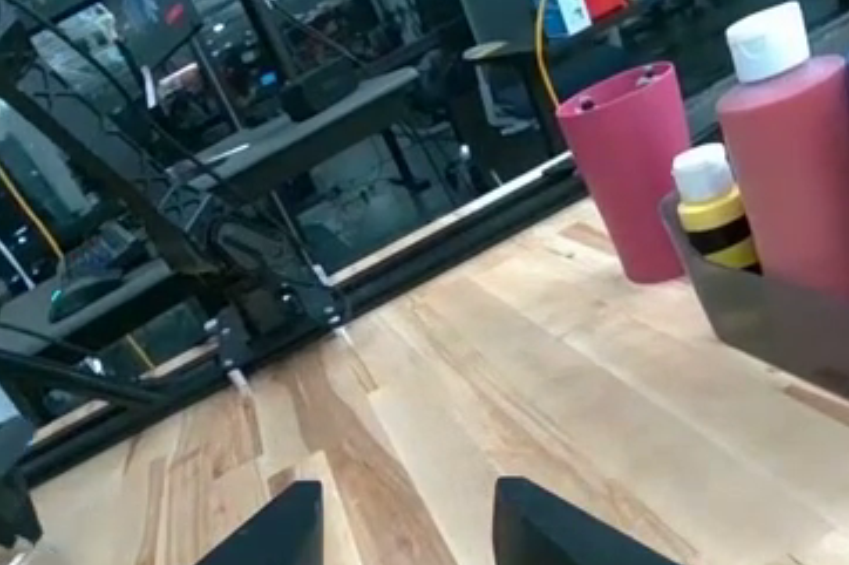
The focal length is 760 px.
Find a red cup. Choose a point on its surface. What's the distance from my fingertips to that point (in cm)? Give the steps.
Where the fingertips would meet: pixel (425, 509), depth ~ 10.9 cm
Red cup: pixel (622, 120), depth ~ 47.3 cm
Forward = object depth - fingertip depth = 47.3 - 10.9 = 36.4 cm
Right of the fingertips ~ 15.8 cm
Down from the fingertips ~ -18.0 cm
Total distance = sqrt(forward**2 + right**2 + down**2) = sqrt(36.4**2 + 15.8**2 + (-18.0)**2) = 43.6 cm
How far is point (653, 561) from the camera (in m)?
0.077
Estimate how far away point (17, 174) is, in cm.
364.8
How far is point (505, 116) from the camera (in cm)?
337.9
